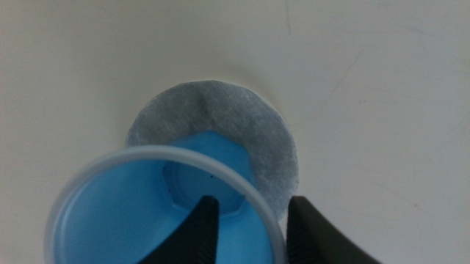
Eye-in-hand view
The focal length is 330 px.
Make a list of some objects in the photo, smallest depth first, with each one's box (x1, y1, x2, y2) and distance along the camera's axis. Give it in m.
gray round pad: [126, 81, 298, 219], 0.171 m
blue octagonal object: [162, 131, 256, 216], 0.183 m

